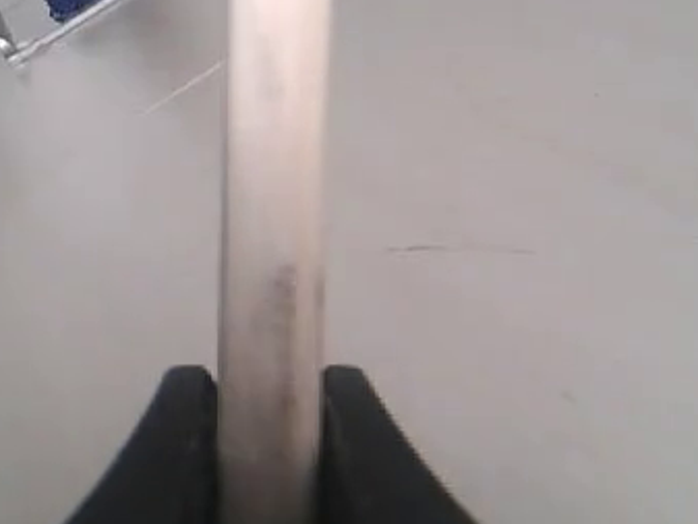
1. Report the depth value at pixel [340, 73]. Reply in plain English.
Pixel [340, 73] sits 23.3 inches from the camera.
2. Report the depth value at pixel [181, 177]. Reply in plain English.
Pixel [181, 177] sits 23.0 inches from the camera.
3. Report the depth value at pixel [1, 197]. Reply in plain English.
Pixel [1, 197] sits 28.4 inches from the camera.
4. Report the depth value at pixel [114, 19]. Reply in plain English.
Pixel [114, 19] sits 39.8 inches from the camera.
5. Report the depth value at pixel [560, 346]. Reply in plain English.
Pixel [560, 346] sits 12.8 inches from the camera.
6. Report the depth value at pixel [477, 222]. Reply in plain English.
Pixel [477, 222] sits 15.8 inches from the camera.
